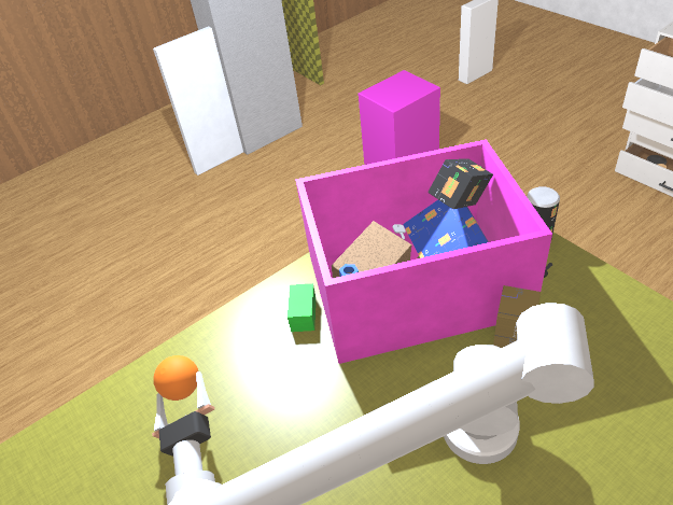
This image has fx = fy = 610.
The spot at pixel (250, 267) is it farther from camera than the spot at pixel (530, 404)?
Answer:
Yes.
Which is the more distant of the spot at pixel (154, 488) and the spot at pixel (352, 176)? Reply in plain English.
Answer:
Of the spot at pixel (154, 488) and the spot at pixel (352, 176), the more distant from the viewpoint is the spot at pixel (352, 176).
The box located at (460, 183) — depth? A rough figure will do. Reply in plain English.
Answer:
From the viewpoint of this photo, the box located at (460, 183) is 4 feet away.
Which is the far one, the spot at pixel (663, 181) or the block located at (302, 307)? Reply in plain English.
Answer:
Between the spot at pixel (663, 181) and the block located at (302, 307), the one lying at greater depth is the spot at pixel (663, 181).
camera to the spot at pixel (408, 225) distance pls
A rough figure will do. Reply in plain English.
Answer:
The depth of the spot at pixel (408, 225) is 4 feet.
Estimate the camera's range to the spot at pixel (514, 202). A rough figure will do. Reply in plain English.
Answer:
The distance from the camera to the spot at pixel (514, 202) is 4 feet.
